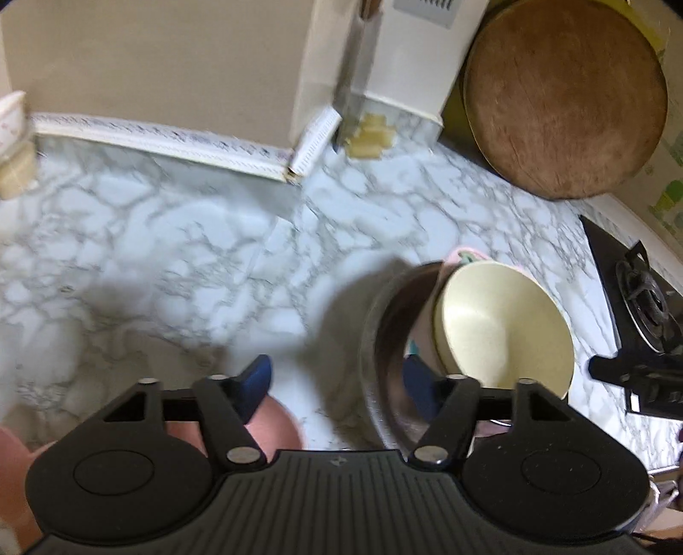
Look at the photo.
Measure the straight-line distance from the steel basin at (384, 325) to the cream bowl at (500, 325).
approximately 96 millimetres
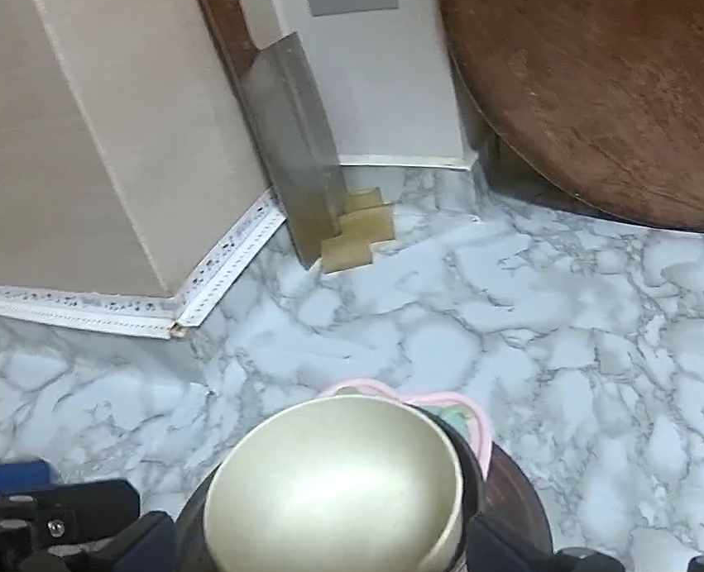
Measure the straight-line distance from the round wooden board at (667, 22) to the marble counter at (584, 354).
approximately 255 millimetres
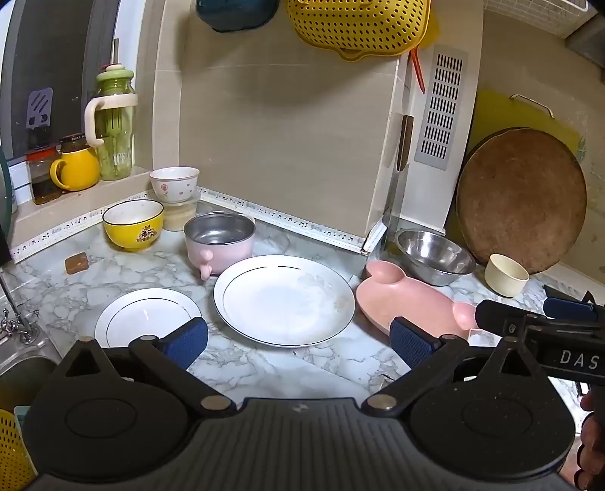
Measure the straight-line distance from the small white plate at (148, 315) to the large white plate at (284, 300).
approximately 208 millimetres
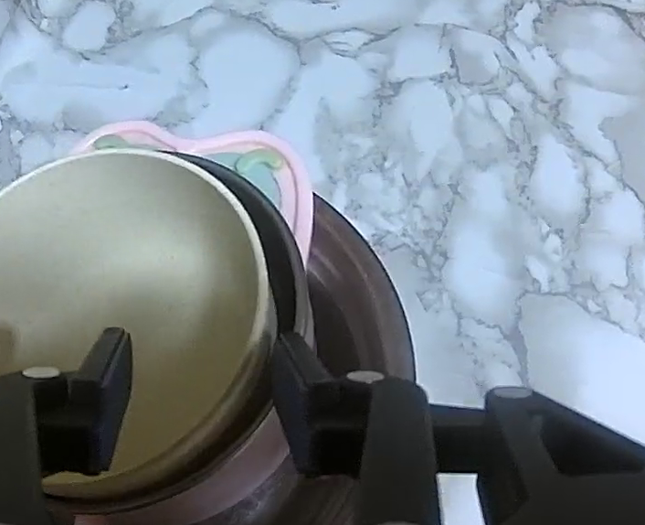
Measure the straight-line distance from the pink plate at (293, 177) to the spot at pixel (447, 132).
approximately 136 millimetres
